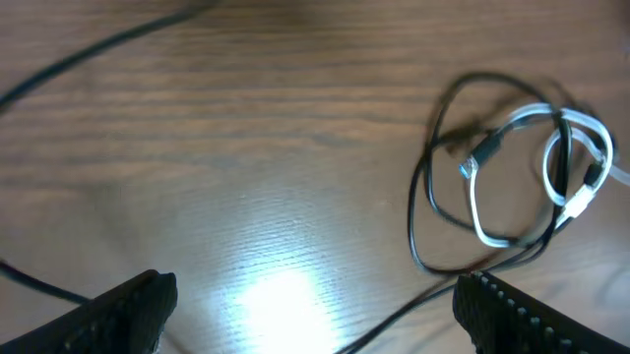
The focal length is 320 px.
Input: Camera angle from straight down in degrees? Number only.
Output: 14
